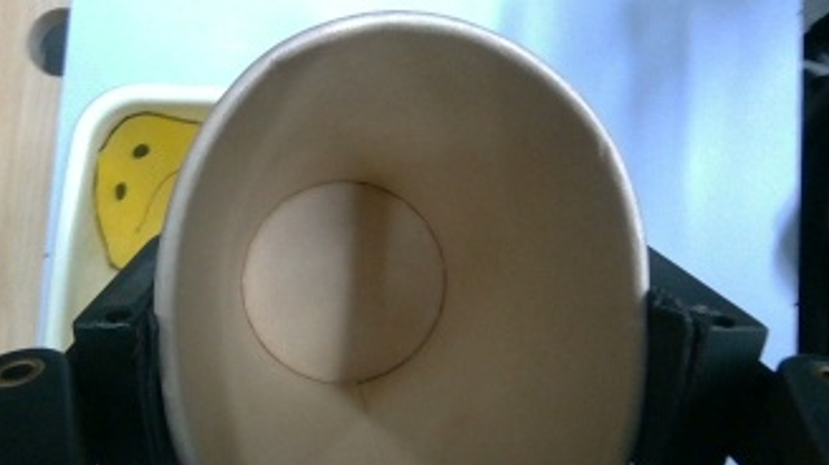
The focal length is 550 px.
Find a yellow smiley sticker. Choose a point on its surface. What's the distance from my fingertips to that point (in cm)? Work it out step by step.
Where the fingertips would meet: at (385, 279), depth ≈ 11.4 cm
Yellow smiley sticker: at (147, 145), depth ≈ 24.8 cm
Ahead = object depth - fingertip depth = 24.8 - 11.4 = 13.4 cm
Right of the fingertips ≈ -9.6 cm
Down from the fingertips ≈ -5.2 cm
Distance = √(ahead² + right² + down²) = √(13.4² + (-9.6)² + (-5.2)²) = 17.3 cm
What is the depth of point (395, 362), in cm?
14.2
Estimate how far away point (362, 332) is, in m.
0.142
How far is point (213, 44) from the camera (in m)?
0.366
